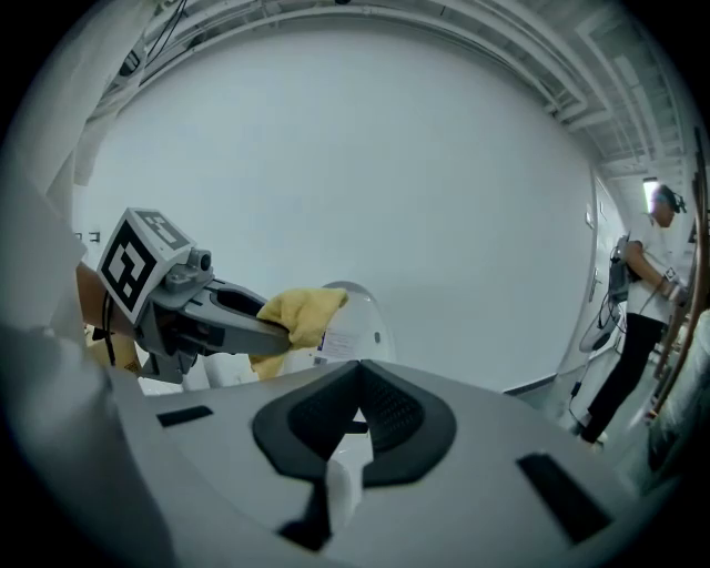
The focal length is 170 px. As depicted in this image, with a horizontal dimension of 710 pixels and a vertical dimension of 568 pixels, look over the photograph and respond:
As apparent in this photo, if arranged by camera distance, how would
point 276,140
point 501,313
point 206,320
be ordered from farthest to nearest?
point 501,313, point 276,140, point 206,320

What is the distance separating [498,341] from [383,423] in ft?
3.26

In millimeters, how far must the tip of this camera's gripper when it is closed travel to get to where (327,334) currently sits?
498

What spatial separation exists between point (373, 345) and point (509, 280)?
736mm

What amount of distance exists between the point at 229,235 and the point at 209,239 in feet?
0.38

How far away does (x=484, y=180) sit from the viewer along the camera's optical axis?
580 mm

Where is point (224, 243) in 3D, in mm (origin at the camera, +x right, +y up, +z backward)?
(-551, 155, -580)

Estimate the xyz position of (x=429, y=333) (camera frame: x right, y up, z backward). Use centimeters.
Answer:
(30.7, -22.3, -66.3)

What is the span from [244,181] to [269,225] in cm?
23.5

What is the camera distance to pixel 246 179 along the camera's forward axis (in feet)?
1.80

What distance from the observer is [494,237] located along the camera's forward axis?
0.62 meters

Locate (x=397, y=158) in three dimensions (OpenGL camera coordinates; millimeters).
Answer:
(156, 480, -559)

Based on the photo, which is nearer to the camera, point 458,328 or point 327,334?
point 327,334

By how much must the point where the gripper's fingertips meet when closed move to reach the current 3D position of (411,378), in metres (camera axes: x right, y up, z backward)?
(0.035, 0.001, 0.028)

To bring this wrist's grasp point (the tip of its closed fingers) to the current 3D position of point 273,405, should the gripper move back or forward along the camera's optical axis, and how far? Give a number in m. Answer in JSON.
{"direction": "back", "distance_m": 0.052}

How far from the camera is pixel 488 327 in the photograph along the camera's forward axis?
685 millimetres

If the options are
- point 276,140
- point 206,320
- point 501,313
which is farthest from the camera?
point 501,313

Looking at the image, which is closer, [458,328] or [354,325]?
[354,325]

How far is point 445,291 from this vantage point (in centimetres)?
64.2

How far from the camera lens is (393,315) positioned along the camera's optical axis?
0.64 m

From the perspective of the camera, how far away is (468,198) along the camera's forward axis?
1.937 ft

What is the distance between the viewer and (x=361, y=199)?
22.81 inches

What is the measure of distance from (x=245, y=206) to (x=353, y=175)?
0.44 meters

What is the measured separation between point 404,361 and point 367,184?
0.73 meters

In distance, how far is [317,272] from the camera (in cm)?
60.8

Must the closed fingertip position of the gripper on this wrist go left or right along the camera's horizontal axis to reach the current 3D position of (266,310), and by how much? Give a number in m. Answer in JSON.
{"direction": "left", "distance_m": 0.080}

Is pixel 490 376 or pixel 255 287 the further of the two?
pixel 490 376
